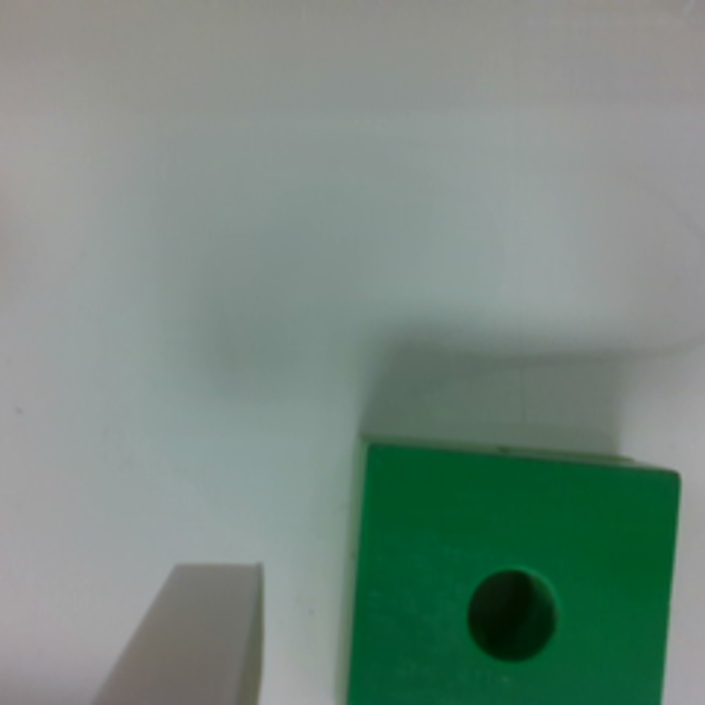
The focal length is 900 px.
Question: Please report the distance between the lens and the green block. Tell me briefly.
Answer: Maybe 17.3cm.

